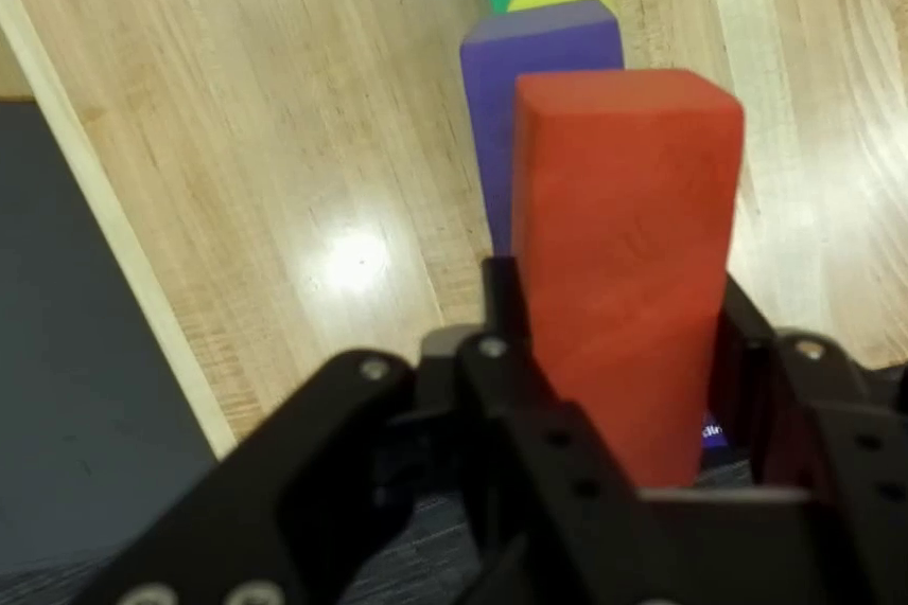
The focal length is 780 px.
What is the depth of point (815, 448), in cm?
9.5
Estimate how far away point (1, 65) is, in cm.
76.9
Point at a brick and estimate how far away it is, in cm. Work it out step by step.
Location: (628, 212)
Edge pixels: (520, 276), (726, 279)
Span in the image = sqrt((726 - 520)**2 + (279 - 276)**2) = 206 px
Actual span ~ 3.7 cm
Distance = focal length * actual span / span in the image = 780 * 3.7 / 206 = 14.0 cm
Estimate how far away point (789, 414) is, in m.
0.110
